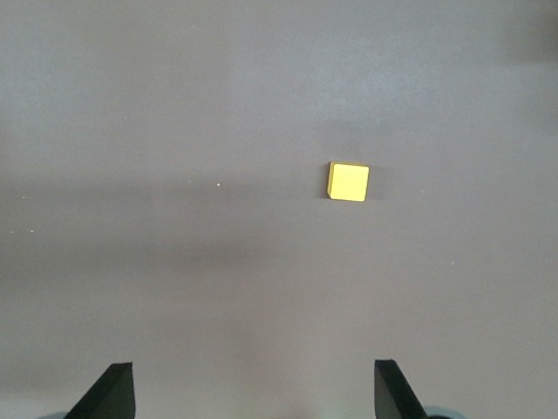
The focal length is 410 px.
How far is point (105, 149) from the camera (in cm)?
62.3
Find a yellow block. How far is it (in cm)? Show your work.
Position in the image: (348, 178)
Edges: (329, 179), (367, 184)
Apparent size = sqrt((367 - 329)^2 + (184 - 179)^2) = 38 px
True size ≈ 5.4 cm
Distance = focal length * true size / apparent size = 410 * 5.4 / 38 = 58.3 cm
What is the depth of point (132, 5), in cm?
57.5
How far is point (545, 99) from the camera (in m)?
0.593
